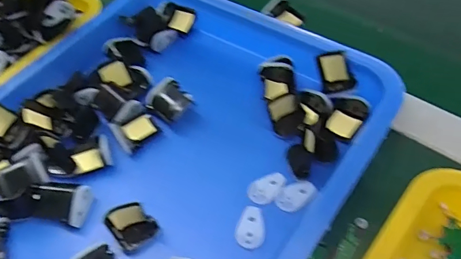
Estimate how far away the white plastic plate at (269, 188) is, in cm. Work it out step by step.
Edges: (280, 173), (252, 201)
Real span ≈ 3.5 cm
Span in pixels = √((280 − 252)² + (201 − 173)²) = 40 px
Focal length ≈ 410 px
Depth = focal length × real span ÷ span in pixels = 410 × 3.5 ÷ 40 = 35.9 cm
